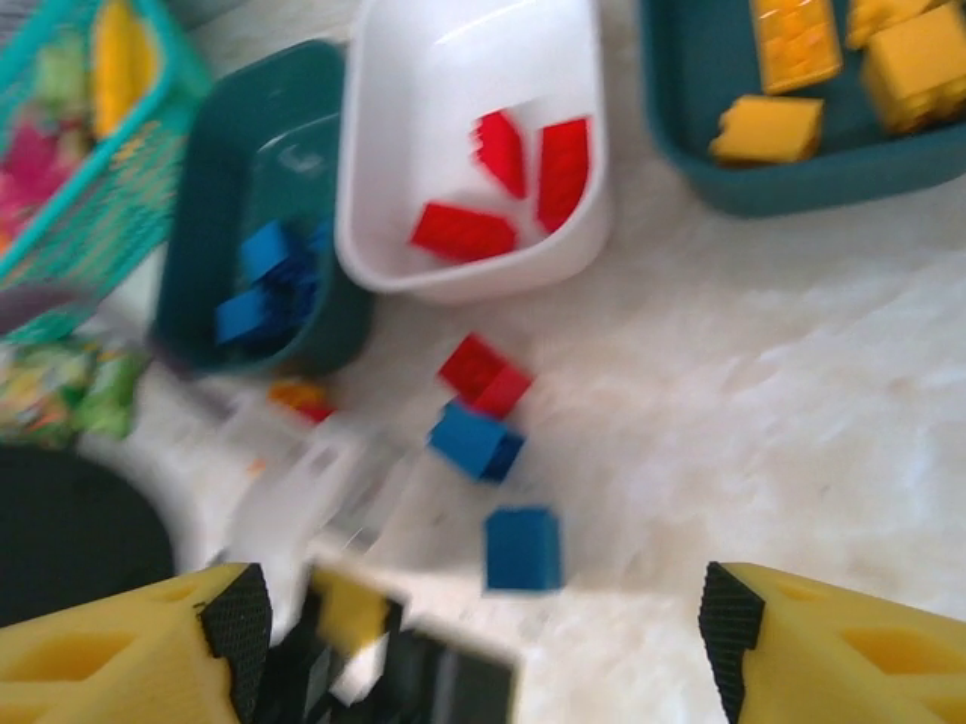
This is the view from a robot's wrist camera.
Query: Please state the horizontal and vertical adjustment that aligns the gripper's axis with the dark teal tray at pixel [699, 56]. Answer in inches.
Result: 5.1 inches to the right; 3.4 inches up
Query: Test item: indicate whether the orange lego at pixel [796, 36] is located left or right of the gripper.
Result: Right
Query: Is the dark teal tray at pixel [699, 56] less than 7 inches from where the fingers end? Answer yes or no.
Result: No
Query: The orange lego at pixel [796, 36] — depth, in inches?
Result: 12.0 inches
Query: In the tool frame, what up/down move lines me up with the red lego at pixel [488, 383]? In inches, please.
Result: 2.9 inches down
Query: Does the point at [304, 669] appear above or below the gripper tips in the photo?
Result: Below
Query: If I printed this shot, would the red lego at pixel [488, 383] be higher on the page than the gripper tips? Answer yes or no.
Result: Yes
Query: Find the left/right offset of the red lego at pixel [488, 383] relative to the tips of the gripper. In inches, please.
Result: 0.1 inches to the right
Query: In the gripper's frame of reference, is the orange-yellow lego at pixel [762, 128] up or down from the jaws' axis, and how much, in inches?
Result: 2.1 inches up
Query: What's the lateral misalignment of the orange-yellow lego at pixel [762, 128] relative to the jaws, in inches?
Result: 5.5 inches to the right
